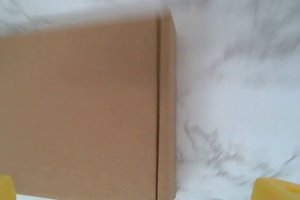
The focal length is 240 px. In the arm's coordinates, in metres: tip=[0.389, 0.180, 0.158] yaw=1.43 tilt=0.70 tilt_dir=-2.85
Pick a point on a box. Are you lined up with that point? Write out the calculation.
Box: at (52, 112)
Going straight down, the gripper lands at: (185, 162)
Gap right in the image ≈ -0.115 m
Gap up in the image ≈ 0.045 m
Image right, in the arm's axes = (cos(yaw), sin(yaw)) = (cos(1.43), sin(1.43)) = (0.140, 0.990)
Image up, in the arm's axes = (-sin(yaw), cos(yaw)) = (-0.990, 0.140)
Move = gap right × image right + gap up × image up = -0.115 × (0.140, 0.990) + 0.045 × (-0.990, 0.140) = (-0.061, -0.108) m
Goal = tip + move = (0.389, 0.180) + (-0.061, -0.108) = (0.328, 0.072) m
Distance to move = √((-0.061)² + (-0.108)²) = 0.124 m
Lined up (within 0.02 m)? 0.124 ≥ 0.02, so no
